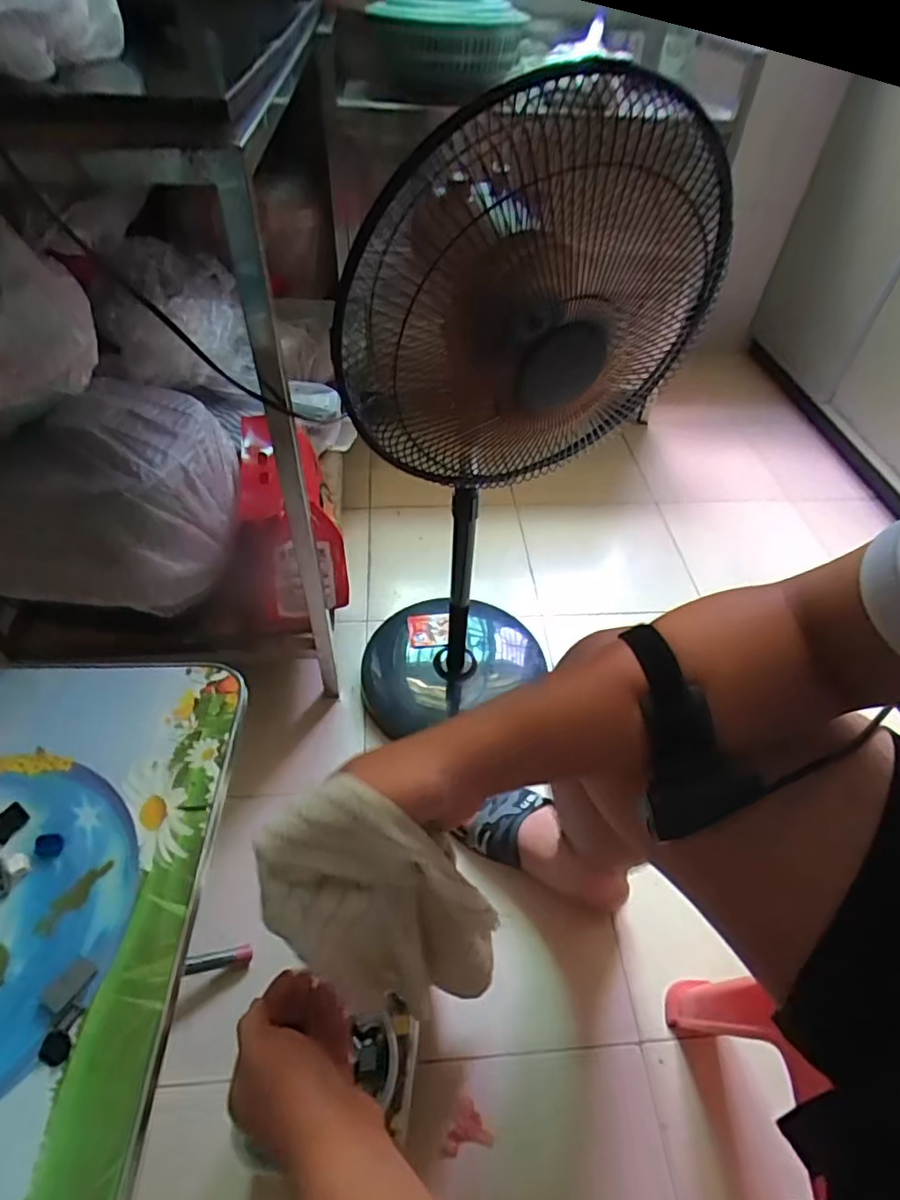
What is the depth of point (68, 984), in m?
0.321
